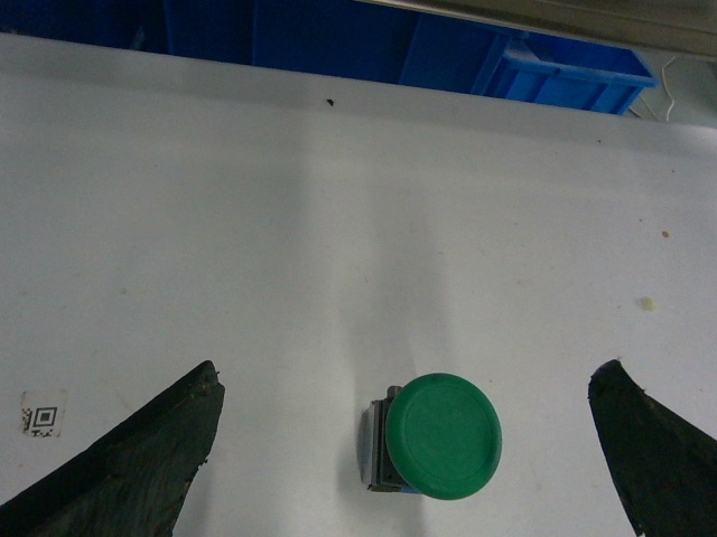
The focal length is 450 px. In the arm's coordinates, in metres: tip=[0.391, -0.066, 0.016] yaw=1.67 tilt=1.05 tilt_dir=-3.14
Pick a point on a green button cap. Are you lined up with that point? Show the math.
Green button cap: pixel (448, 434)
Where the gripper would land if it went straight down: (343, 455)
Offset right in the picture ≈ 0.023 m
Offset up in the picture ≈ -0.003 m
Picture right, in the arm's axes = (cos(yaw), sin(yaw)) = (cos(1.67), sin(1.67)) = (-0.099, 0.995)
Picture up, in the arm's axes = (-sin(yaw), cos(yaw)) = (-0.995, -0.099)
Move = offset right × picture right + offset up × picture up = 0.023 × (-0.099, 0.995) + (-0.003) × (-0.995, -0.099) = (0.001, 0.023) m
Target = tip + move = (0.391, -0.066) + (0.001, 0.023) = (0.392, -0.043) m
Distance to move = √(0.001² + 0.023²) = 0.023 m
Lined up (within 0.02 m)? 0.023 ≥ 0.02, so no
